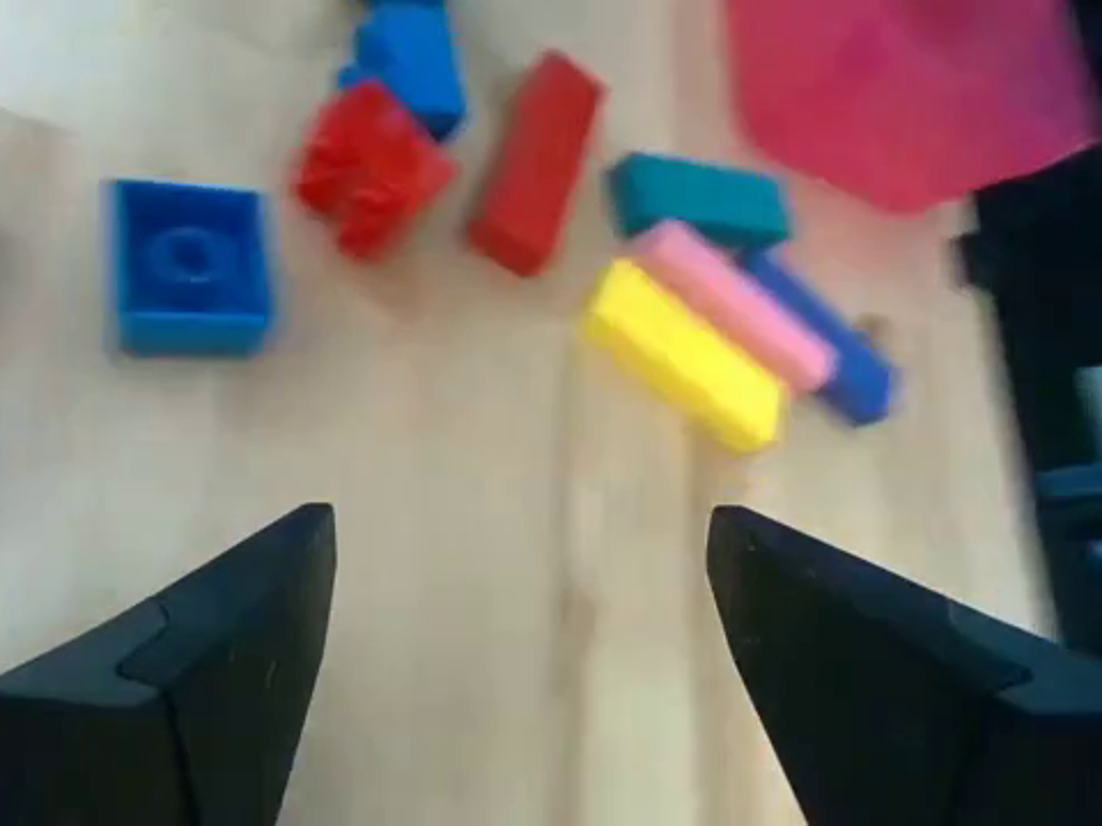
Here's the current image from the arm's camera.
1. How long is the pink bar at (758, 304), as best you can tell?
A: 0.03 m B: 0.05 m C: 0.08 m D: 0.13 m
C
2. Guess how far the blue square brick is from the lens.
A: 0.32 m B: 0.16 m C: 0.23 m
B
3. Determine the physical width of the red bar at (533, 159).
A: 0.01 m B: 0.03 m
B
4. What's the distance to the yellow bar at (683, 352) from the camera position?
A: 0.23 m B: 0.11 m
A
